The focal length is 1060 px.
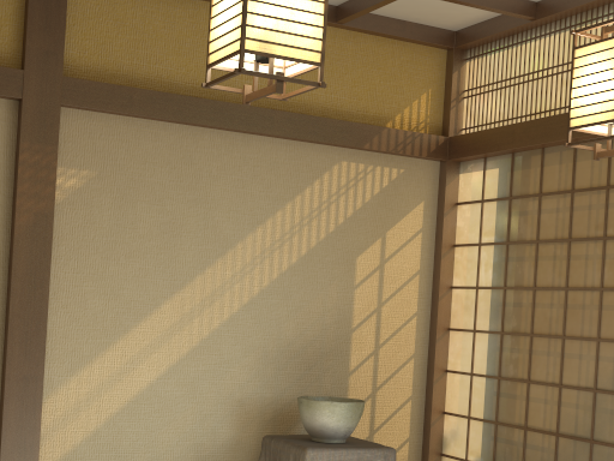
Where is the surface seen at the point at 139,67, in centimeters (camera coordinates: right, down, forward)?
(-87, -84, 561)

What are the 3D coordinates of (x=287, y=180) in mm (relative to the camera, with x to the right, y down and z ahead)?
(-110, -275, 5970)

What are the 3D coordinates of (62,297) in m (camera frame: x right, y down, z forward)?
(-1.23, 0.34, 5.37)

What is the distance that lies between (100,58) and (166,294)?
1259 millimetres

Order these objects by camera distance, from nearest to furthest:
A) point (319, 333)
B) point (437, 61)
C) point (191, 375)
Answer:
1. point (191, 375)
2. point (319, 333)
3. point (437, 61)

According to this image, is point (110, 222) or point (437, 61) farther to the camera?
point (437, 61)

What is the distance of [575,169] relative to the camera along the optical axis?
5.49m

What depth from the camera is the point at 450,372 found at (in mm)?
6277

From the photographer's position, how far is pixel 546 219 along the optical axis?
5657 millimetres

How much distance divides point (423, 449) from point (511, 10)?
8.39 ft

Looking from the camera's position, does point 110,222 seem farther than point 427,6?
No

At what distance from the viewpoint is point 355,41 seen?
6206mm

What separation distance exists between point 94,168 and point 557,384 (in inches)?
103

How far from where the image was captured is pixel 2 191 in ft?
17.3

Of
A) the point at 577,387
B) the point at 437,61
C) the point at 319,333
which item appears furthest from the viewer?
the point at 437,61

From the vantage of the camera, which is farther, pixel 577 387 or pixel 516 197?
pixel 516 197

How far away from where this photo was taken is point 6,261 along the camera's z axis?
5253 mm

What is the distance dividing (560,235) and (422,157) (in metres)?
1.12

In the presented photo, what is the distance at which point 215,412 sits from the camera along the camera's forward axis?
5.71 m

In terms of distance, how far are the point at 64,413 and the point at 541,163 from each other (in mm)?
2822

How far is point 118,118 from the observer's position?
5542 mm

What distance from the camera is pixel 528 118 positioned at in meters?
5.88

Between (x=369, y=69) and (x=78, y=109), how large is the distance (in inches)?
68.7
